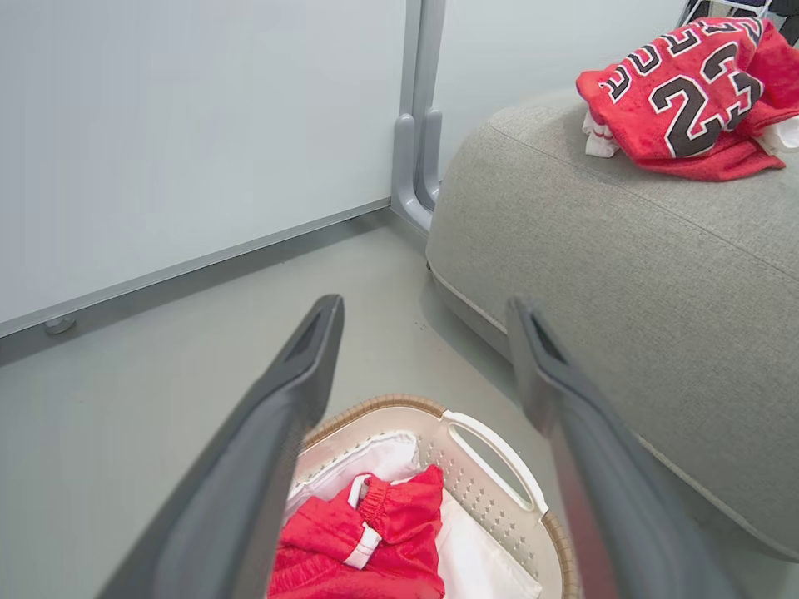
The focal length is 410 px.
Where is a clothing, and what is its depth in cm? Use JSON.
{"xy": [714, 81], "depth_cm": 32.8}
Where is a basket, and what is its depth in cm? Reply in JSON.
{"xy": [518, 521], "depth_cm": 34.4}
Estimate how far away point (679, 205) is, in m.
0.349
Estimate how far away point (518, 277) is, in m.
0.454
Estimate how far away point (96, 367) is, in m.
0.532
